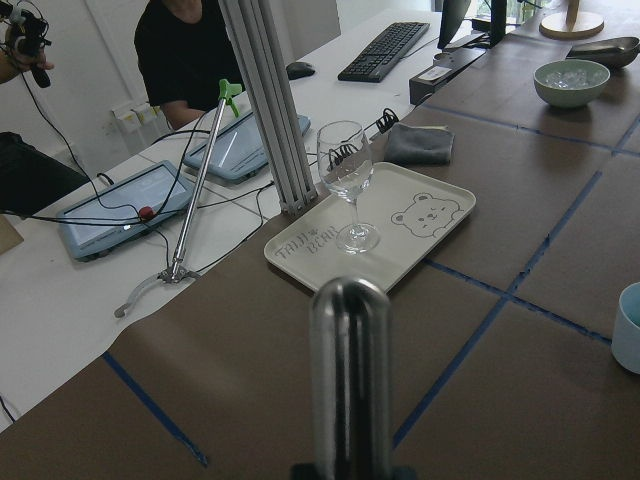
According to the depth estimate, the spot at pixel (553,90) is 0.875m from the camera.
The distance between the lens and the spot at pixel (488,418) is 0.501m.
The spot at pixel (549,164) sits 0.795m from the camera.
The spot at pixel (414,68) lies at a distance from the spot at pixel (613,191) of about 0.837m.
